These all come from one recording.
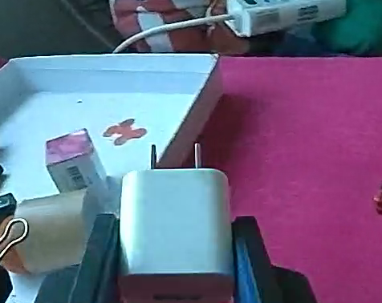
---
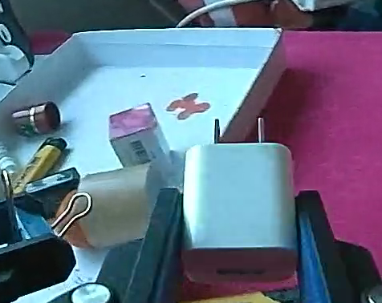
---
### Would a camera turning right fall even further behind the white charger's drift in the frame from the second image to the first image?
Yes

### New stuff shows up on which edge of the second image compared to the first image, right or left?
Left

